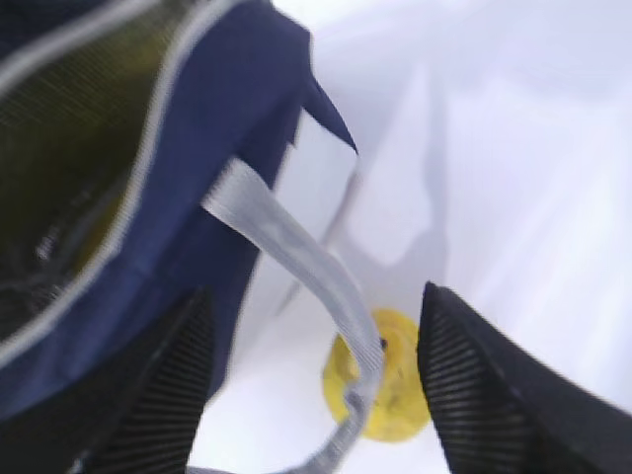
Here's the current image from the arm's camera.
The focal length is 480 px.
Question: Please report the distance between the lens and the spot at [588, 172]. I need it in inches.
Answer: 14.2

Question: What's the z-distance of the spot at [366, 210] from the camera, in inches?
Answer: 15.9

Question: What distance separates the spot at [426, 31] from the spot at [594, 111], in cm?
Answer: 16.1

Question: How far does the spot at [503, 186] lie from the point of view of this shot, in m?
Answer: 0.377

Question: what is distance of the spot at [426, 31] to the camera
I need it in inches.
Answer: 17.6

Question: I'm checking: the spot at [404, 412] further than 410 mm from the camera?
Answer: no

